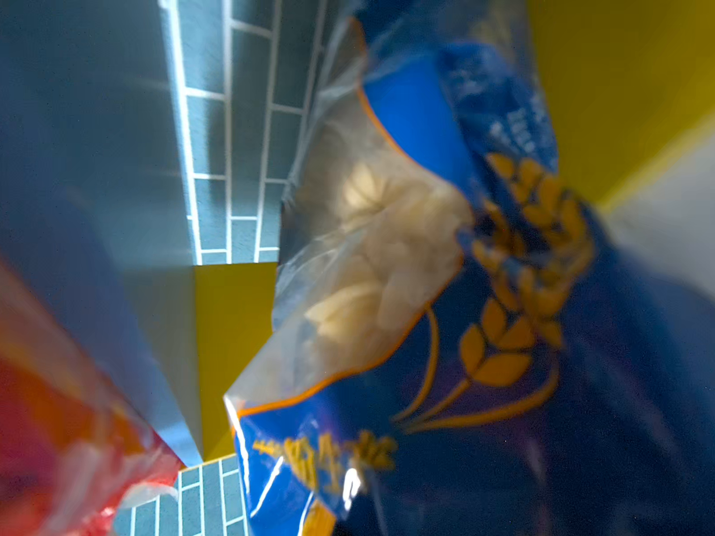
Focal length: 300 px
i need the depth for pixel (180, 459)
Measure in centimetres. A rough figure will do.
23cm
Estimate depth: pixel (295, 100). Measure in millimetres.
361mm
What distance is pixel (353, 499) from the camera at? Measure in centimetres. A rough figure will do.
7cm
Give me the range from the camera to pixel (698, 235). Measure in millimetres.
75mm
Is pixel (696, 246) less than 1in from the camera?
no
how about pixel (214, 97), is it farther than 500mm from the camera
no
